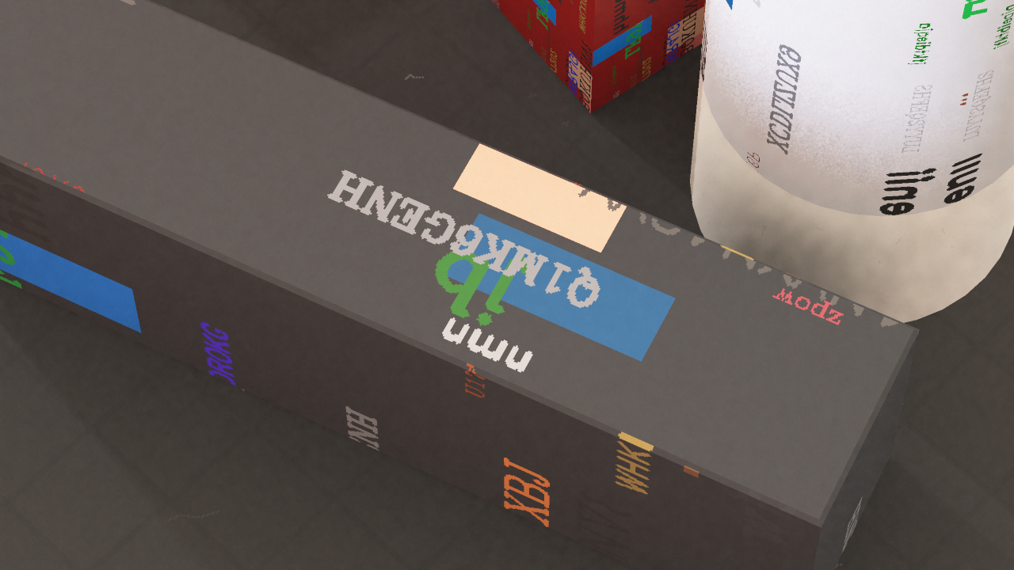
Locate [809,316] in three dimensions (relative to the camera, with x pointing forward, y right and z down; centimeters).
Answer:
(53.6, 4.9, 0.5)

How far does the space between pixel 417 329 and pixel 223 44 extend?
65mm

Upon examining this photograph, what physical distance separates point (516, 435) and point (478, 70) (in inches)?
3.81

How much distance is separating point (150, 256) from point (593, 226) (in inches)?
2.95

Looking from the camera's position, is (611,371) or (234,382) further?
(234,382)

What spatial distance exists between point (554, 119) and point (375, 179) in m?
0.070

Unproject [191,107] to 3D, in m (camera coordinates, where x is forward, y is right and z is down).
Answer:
(0.556, -0.053, -0.030)

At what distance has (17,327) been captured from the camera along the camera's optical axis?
23.23 inches

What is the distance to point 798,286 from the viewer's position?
0.539 metres

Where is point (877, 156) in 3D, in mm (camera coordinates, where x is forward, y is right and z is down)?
(538, 60, -21)

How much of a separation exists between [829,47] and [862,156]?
30 millimetres

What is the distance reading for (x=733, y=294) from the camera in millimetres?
539

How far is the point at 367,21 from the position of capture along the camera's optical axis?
0.621 m

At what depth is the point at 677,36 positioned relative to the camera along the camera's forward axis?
0.609m

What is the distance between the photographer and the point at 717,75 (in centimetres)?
55.3

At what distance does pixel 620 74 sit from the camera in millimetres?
606

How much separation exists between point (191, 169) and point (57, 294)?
0.166 ft

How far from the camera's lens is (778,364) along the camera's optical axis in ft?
1.746

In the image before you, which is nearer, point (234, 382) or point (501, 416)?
point (501, 416)

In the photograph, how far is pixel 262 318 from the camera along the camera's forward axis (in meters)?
0.554
